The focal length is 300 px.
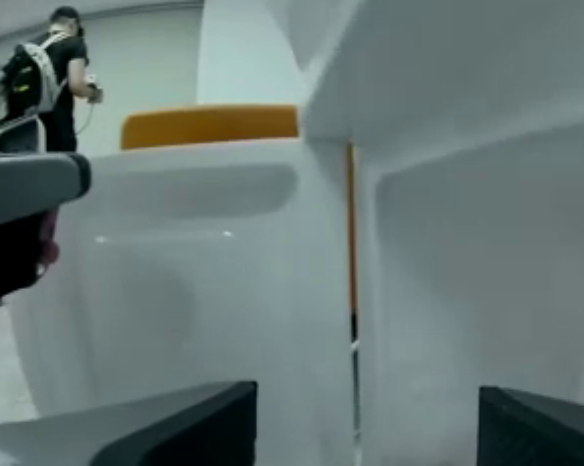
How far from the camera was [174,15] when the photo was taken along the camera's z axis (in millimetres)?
2613

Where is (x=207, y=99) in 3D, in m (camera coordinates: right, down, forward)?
(-0.752, -1.126, 2.534)

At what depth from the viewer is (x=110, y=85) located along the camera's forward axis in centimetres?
264.4

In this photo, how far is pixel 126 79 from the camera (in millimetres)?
2648

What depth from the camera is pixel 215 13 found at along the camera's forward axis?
247.2 cm

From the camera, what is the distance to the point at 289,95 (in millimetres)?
2524

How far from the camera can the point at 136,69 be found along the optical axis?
2.645 meters

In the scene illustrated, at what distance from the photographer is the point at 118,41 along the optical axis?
8.571 feet

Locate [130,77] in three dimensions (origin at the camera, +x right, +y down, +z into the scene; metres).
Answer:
(-1.564, -1.428, 2.649)

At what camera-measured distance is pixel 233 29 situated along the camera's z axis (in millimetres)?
2491

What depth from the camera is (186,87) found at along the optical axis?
105.46 inches

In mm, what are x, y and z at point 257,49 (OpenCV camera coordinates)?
(-355, -1608, 2507)
